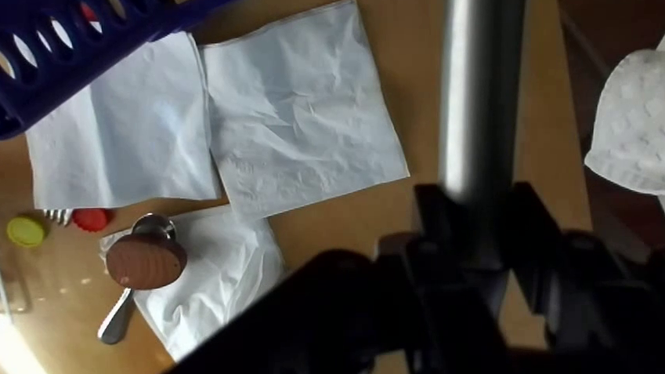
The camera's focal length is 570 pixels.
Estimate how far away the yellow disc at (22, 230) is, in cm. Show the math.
Real span ≈ 3.4 cm
Edges: (8, 223), (42, 240)
Span in the image = √((42 - 8)² + (240 - 223)²) = 38 px
Distance = focal length · real span / span in the image = 570 · 3.4 / 38 = 51.0 cm
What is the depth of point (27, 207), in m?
0.53
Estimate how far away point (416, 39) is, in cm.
45.7
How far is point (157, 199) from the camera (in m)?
0.53
